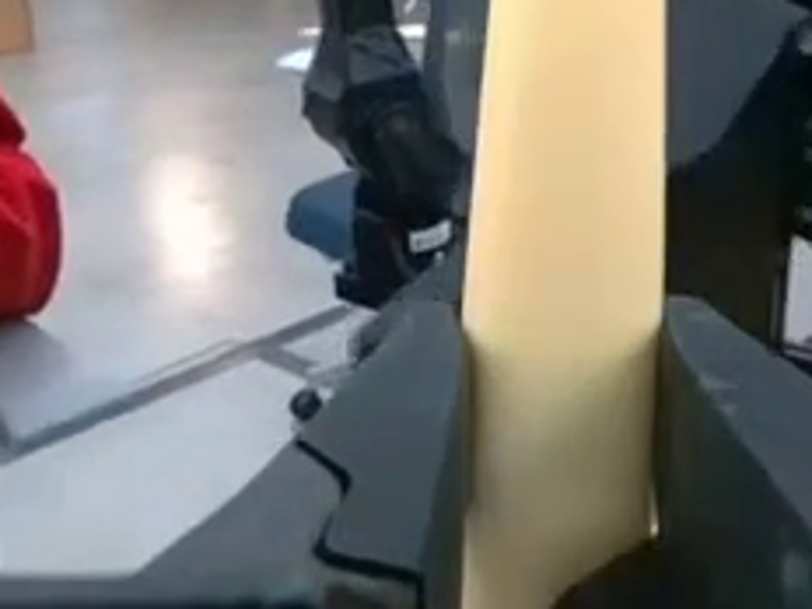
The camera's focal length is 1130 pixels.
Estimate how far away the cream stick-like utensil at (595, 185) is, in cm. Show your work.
Real span ≈ 1.6 cm
Edge pixels: (477, 178), (662, 189)
Span in pixels = sqrt((662 - 477)^2 + (189 - 178)^2) = 185 px
Depth = focal length * real span / span in pixels = 1130 * 1.6 / 185 = 9.8 cm
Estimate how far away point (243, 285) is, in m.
3.023
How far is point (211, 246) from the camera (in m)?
3.329
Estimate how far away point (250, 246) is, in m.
3.320
